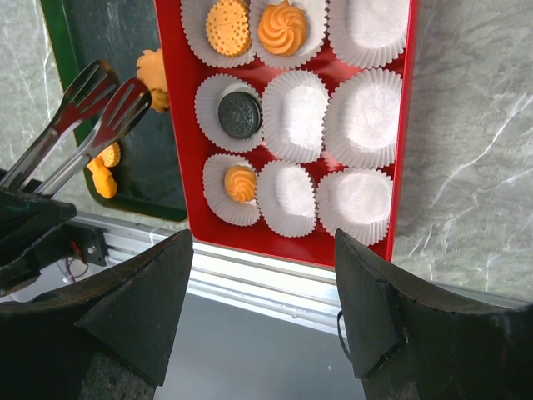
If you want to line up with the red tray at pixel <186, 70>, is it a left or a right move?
left
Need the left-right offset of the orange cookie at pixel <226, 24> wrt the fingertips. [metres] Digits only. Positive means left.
+0.038
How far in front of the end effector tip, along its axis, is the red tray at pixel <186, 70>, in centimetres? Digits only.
20.6
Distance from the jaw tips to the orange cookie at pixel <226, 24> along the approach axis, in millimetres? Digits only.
227
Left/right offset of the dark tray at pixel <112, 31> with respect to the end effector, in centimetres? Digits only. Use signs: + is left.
+18.0
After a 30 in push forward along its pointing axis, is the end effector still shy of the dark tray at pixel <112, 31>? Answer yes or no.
No
